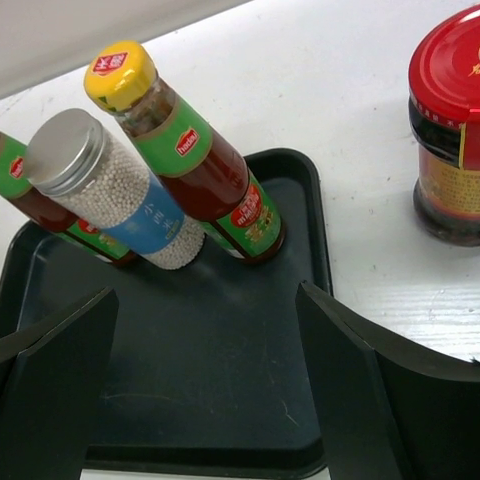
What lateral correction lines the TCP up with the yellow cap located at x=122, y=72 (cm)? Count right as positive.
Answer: -3.6
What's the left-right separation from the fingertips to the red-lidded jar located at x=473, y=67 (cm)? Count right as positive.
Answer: +11.1
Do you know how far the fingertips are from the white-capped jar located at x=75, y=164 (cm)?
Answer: 13.0
